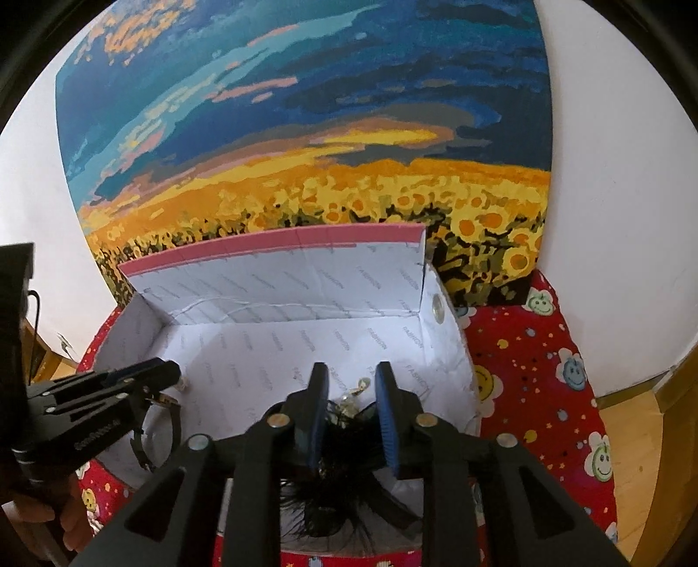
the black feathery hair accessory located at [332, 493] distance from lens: 9.5 centimetres
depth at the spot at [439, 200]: 16.4 centimetres
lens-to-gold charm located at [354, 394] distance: 16.9 centimetres
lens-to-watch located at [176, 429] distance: 15.0 centimetres
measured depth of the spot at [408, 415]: 8.4 centimetres
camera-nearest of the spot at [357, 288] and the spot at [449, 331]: the spot at [449, 331]
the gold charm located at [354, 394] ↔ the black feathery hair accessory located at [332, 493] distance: 7.8 centimetres
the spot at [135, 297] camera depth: 21.2 centimetres
